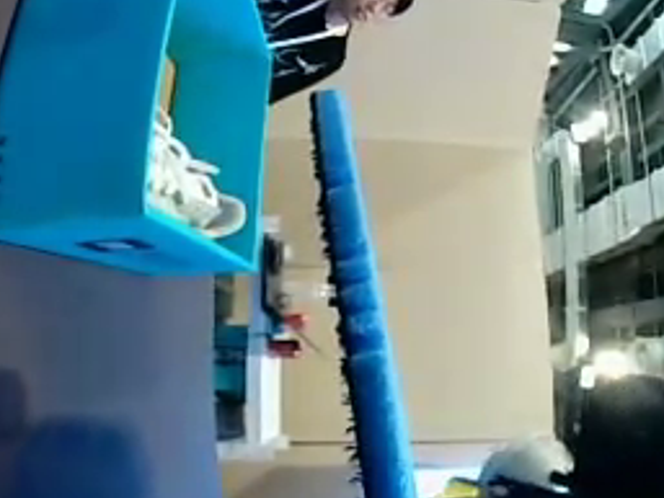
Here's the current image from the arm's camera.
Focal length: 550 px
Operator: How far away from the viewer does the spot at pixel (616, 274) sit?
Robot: ~6.22 meters
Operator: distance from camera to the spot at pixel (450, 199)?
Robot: ~2.61 meters
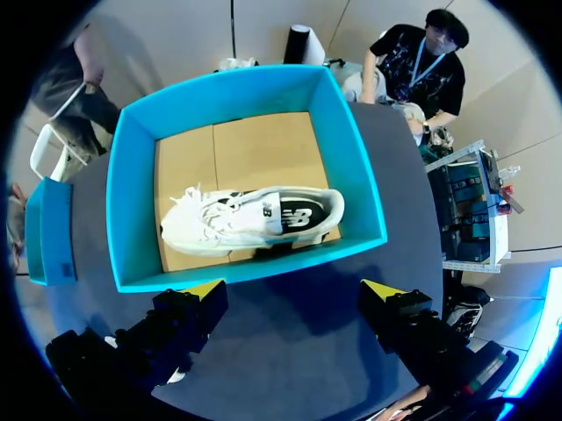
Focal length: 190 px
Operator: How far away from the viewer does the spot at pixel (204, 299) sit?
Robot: ~0.08 meters
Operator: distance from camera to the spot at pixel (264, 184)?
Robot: ~0.34 meters
